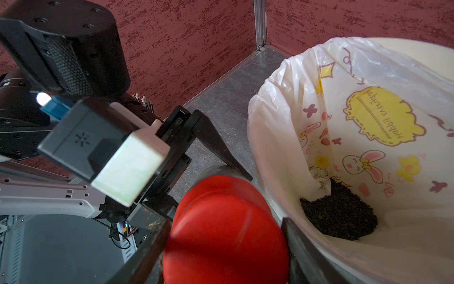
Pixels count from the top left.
The end effector points straight at the red cap at pixel 226,221 after shifting zero centimetres right and two centimetres up.
